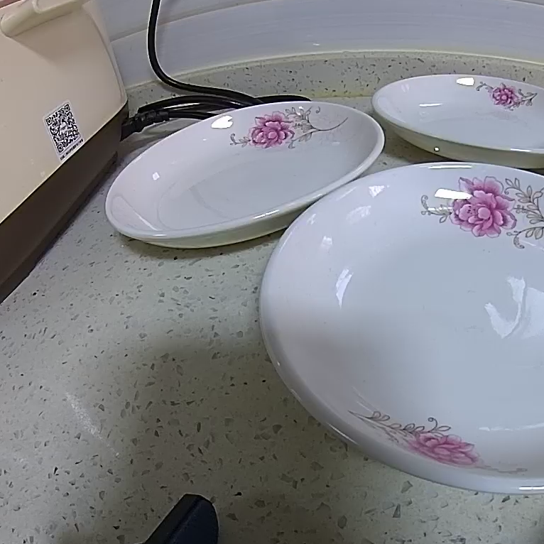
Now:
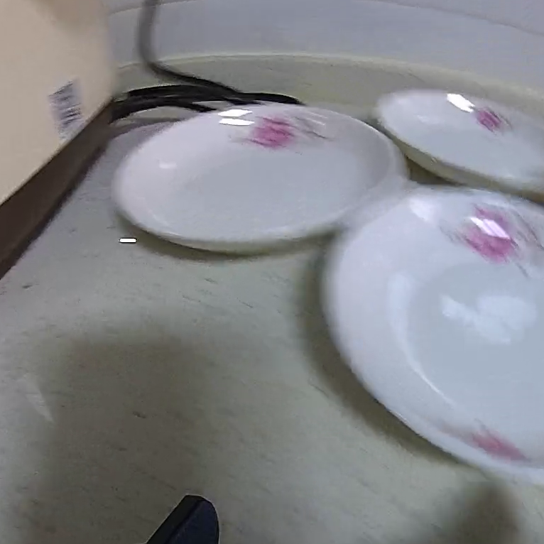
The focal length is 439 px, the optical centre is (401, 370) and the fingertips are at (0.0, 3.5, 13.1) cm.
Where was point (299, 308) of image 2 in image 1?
[257, 298]
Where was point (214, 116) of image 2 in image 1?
[210, 122]
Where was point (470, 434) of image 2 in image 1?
[416, 436]
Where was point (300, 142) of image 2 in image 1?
[292, 136]
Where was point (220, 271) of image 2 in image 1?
[196, 267]
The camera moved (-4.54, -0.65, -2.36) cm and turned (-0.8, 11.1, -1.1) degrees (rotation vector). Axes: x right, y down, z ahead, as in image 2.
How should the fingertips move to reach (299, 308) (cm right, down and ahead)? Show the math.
Same point in image 1: (257, 298)
Lens distortion: small
Without the rotation = (257, 298) rotated by (0.8, -11.1, 1.1) degrees = (156, 281)
Parallax in x = 156 - 299 = -143 px
Pixels from centre = 156 - 401 = -245 px
Depth = (focal length · move right - pixels from centre · move ahead) / parallax = (439 · (-4.54) - (-245) · (-2.36)) / (-143) = (-1993.06 - 578.2) / (-143) = -2571.26 / (-143) = 18.0 cm
Right of the camera = (x - centre x) · depth / focal length = (299 - 401) · 18.0 / 439 = -4.2 cm
Down from the camera = (y - centre y) · depth / focal length = (308 - 370) · 18.0 / 439 = -2.5 cm
Offset = (right, down, depth) - fingertips = (-4.2, -2.5, 18.0) - (0.0, 3.5, 13.1) = (-4.2, -6.0, 4.9) cm
Between the fingers? no
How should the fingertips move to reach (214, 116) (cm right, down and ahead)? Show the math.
Same point in image 1: (210, 122)
Lens distortion: large, but it has little effect on this depth
Without the rotation = (210, 122) rotated by (0.8, -11.1, 1.1) degrees = (101, 80)
Parallax in x = 101 - 214 = -113 px
Pixels from centre = 101 - 401 = -300 px
Depth = (focal length · move right - pixels from centre · move ahead) / parallax = (439 · (-4.54) - (-300) · (-2.36)) / (-113) = (-1993.06 - 708) / (-113) = -2701.06 / (-113) = 23.9 cm
Right of the camera ≈ -12.6 cm
Down from the camera ≈ -17.1 cm
Offset = (right, down, depth) - fingertips = (-12.6, -17.1, 23.9) - (0.0, 3.5, 13.1) = (-12.6, -20.6, 10.8) cm
Between the fingers? no
